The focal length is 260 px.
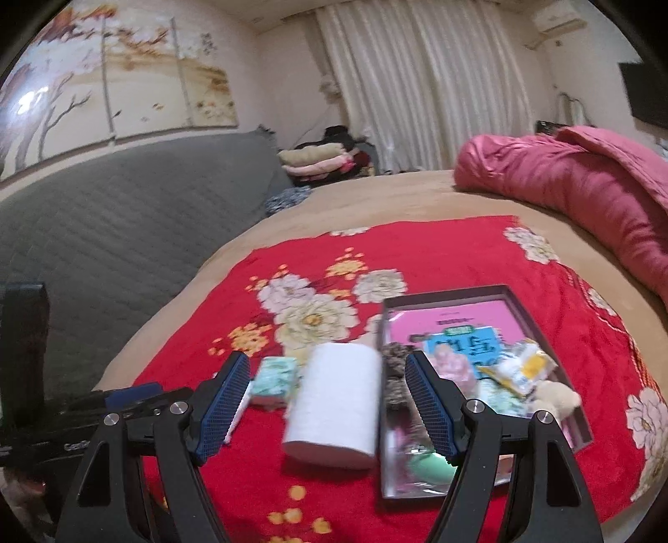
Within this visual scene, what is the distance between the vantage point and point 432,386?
0.291ft

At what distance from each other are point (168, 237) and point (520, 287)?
42.04 inches

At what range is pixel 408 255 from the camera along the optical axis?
1.957 feet

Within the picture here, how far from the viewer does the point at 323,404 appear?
22.9 cm

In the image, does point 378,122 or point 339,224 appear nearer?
point 339,224

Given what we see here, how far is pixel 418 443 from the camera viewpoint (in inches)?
7.54

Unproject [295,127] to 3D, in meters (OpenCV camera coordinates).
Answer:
(-0.385, -1.818, 2.533)

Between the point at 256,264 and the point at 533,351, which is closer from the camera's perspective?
the point at 533,351

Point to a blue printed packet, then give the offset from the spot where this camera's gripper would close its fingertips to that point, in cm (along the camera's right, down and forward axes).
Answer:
[464,342], offset (19.4, 4.4, 20.2)

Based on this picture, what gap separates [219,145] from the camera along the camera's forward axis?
1198 millimetres

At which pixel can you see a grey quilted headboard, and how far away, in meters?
(125, 217), 0.641 meters

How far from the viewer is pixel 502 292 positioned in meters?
0.374

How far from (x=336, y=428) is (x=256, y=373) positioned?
0.698ft

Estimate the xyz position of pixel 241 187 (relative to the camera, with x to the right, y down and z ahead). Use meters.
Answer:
(-0.490, -0.552, 1.314)

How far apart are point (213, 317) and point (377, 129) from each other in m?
2.673

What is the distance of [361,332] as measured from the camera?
1.365ft

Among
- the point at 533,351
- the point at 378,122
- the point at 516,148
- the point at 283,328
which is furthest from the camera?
the point at 378,122

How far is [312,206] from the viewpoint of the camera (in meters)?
1.305

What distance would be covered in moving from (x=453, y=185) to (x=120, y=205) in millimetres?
1462
